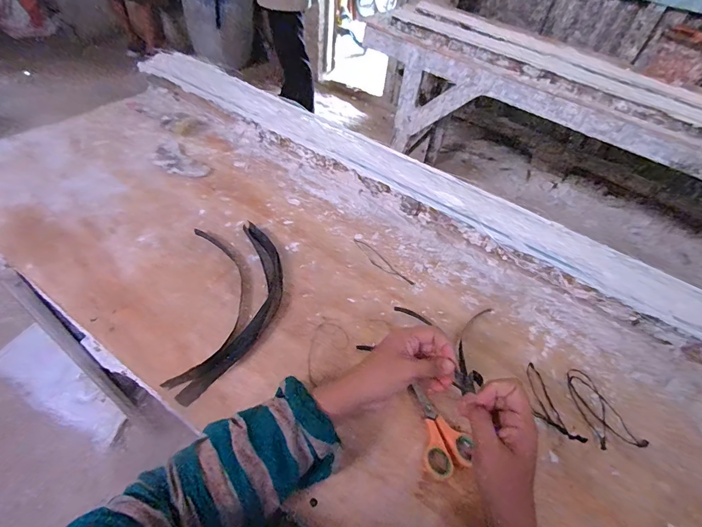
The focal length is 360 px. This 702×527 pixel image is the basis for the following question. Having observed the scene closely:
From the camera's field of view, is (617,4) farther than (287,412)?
Yes

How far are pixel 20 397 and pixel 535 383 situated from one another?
1.472m

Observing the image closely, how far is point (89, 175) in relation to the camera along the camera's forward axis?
0.674m

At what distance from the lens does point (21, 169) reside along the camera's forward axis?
669 mm

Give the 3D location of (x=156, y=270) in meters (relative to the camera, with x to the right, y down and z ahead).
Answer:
(-0.294, 0.010, 0.552)

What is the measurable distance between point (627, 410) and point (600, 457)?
90mm

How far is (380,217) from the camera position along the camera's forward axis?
0.669 meters

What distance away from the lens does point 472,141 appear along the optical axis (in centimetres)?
230.4

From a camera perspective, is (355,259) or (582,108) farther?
(582,108)

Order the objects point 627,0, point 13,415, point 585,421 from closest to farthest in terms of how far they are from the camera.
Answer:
point 585,421
point 13,415
point 627,0

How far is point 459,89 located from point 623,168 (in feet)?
4.490

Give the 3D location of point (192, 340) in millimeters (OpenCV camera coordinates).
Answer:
(-207, 100, 477)

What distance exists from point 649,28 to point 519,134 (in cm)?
71.0

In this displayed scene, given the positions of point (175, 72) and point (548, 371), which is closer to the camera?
point (548, 371)

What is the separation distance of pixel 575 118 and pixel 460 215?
34.44 inches

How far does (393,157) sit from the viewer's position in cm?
70.7

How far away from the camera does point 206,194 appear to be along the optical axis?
0.670m

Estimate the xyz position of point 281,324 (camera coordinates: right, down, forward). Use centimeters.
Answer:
(-9.6, 8.4, 50.3)

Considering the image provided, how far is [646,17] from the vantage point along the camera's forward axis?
168.7 cm

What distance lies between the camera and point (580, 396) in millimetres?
481

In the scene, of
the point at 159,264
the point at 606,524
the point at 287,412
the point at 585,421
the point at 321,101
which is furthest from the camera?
the point at 321,101

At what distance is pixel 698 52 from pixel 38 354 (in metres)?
2.407

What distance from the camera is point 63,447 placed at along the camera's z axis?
1113 millimetres
